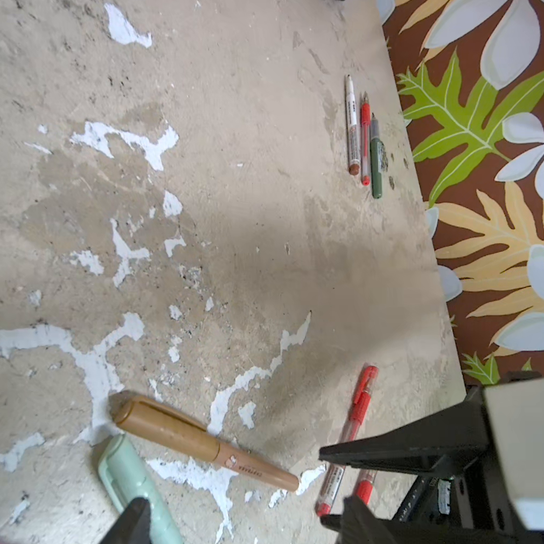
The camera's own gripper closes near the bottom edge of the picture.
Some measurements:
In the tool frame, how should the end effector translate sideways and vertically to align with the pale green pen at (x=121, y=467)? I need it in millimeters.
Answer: Left: 53 mm, down: 35 mm.
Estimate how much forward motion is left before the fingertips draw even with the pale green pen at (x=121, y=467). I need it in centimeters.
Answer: ~4.7 cm.
